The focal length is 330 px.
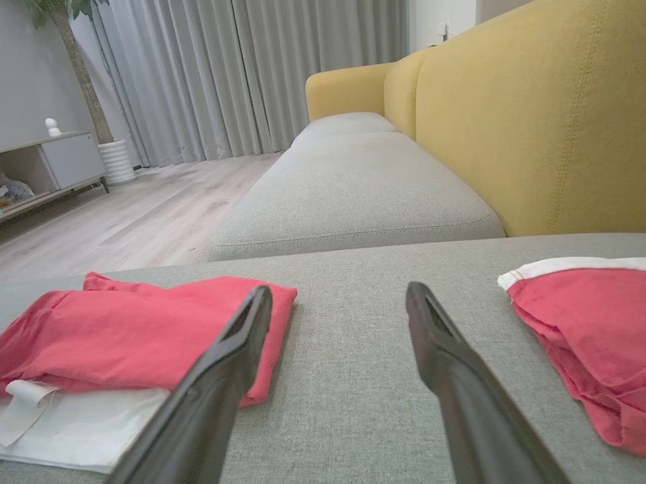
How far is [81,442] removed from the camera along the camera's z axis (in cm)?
19.7

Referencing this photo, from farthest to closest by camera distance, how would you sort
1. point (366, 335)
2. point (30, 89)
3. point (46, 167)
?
point (30, 89), point (46, 167), point (366, 335)

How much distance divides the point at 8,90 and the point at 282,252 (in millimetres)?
2958

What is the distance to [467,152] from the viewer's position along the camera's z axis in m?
0.801

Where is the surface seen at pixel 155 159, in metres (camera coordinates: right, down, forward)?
(-1.812, -0.886, 3.712)

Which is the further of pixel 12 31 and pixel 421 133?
pixel 12 31

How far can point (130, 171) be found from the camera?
3.102 metres

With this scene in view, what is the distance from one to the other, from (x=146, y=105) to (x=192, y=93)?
50.8 centimetres

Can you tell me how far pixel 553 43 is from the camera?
1.519 ft

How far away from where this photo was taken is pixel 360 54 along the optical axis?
325.0cm

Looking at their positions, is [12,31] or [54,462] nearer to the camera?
[54,462]

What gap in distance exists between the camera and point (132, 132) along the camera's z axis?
11.866 feet

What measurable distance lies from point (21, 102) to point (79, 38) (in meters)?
0.991

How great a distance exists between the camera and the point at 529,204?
53.5 centimetres

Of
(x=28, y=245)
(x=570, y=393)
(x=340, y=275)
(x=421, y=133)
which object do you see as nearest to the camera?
(x=570, y=393)

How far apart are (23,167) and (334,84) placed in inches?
87.20

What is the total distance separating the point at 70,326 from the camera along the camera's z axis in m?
0.245

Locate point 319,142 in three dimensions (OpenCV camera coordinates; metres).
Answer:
(-0.013, -0.387, 1.331)

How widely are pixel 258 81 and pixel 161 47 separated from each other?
949 millimetres

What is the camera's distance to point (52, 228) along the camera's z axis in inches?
81.23

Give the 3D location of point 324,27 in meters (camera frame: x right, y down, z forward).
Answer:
(0.018, -1.960, 3.176)

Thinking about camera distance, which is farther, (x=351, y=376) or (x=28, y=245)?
(x=28, y=245)

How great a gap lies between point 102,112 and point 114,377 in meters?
3.453
